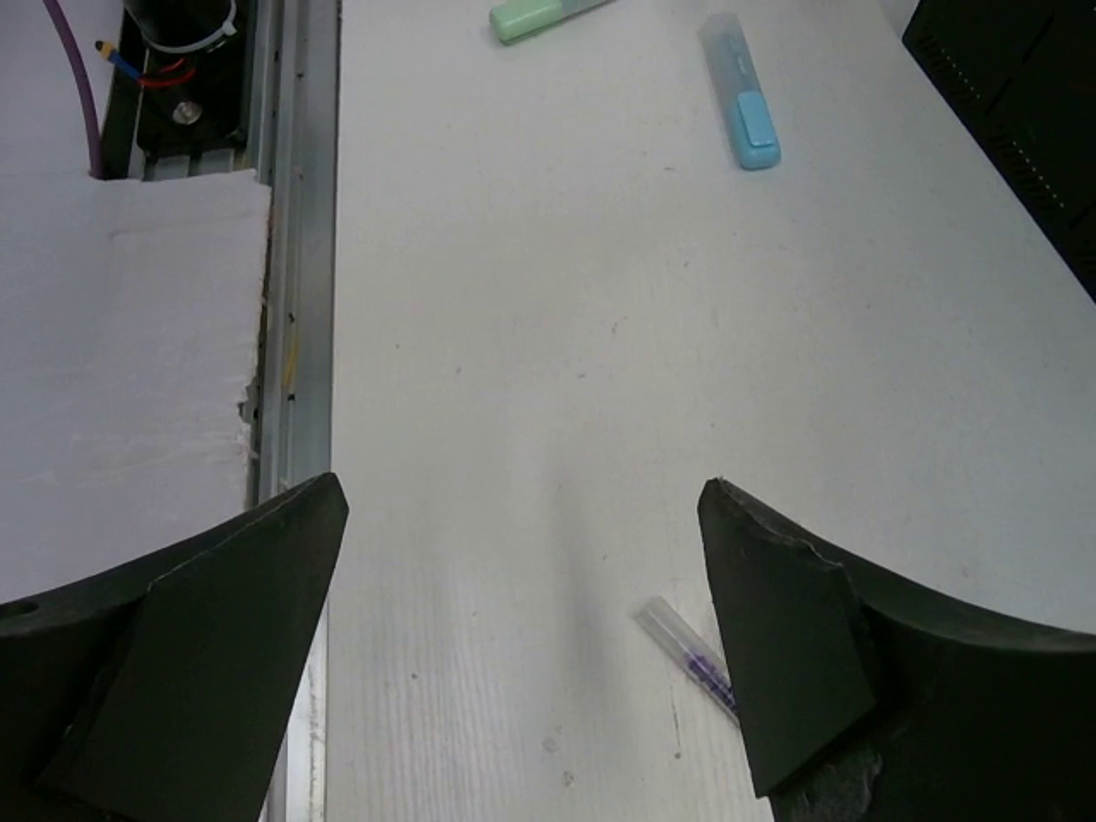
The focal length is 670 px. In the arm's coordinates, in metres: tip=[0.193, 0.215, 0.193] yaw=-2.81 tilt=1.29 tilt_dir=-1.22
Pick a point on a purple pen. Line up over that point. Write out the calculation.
Purple pen: at (660, 620)
Going straight down, the gripper lands at: (552, 606)
Gap right in the image ≈ 0.050 m
Gap up in the image ≈ -0.006 m
Image right, in the arm's axes = (cos(yaw), sin(yaw)) = (cos(-2.81), sin(-2.81)) = (-0.946, -0.326)
Image up, in the arm's axes = (-sin(yaw), cos(yaw)) = (0.326, -0.946)
Move = gap right * image right + gap up * image up = 0.050 * (-0.946, -0.326) + (-0.006) * (0.326, -0.946) = (-0.049, -0.011) m
Target = tip + move = (0.193, 0.215) + (-0.049, -0.011) = (0.144, 0.204) m
Distance to move = sqrt((-0.049)^2 + (-0.011)^2) = 0.050 m
Lined up to begin with (within 0.02 m)? 0.050 >= 0.02, so no
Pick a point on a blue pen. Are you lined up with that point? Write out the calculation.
Blue pen: at (756, 144)
Going straight down, the gripper lands at: (552, 606)
Gap right in the image ≈ 0.115 m
Gap up in the image ≈ 0.252 m
Image right, in the arm's axes = (cos(yaw), sin(yaw)) = (cos(-2.81), sin(-2.81)) = (-0.946, -0.326)
Image up, in the arm's axes = (-sin(yaw), cos(yaw)) = (0.326, -0.946)
Move = gap right * image right + gap up * image up = 0.115 * (-0.946, -0.326) + 0.252 * (0.326, -0.946) = (-0.027, -0.276) m
Target = tip + move = (0.193, 0.215) + (-0.027, -0.276) = (0.166, -0.061) m
Distance to move = sqrt((-0.027)^2 + (-0.276)^2) = 0.277 m
Lined up (within 0.02 m)? 0.277 >= 0.02, so no
